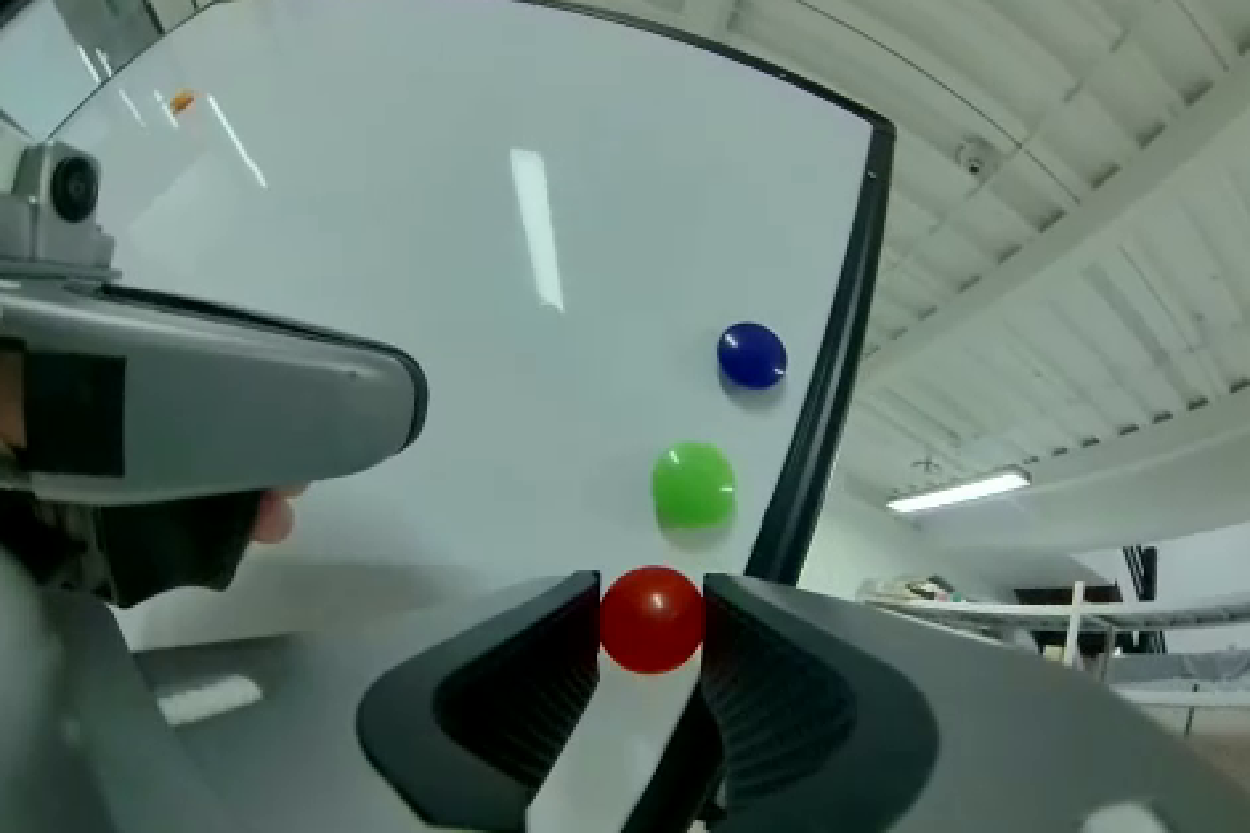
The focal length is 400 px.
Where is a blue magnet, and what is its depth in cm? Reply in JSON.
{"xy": [749, 351], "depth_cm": 15.6}
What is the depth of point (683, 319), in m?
0.169
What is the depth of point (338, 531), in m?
0.115
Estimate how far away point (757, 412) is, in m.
0.157
